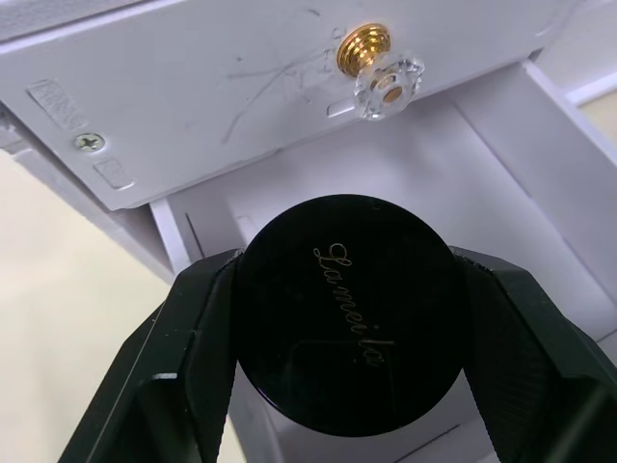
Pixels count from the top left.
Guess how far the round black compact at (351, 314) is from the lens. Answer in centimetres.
7.8 cm

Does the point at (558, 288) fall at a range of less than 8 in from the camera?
yep

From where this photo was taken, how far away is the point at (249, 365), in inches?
3.1 in

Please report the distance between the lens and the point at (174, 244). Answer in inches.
4.4 in

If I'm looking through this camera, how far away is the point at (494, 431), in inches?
2.7 in

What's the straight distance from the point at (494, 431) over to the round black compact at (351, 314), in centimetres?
3.3 cm

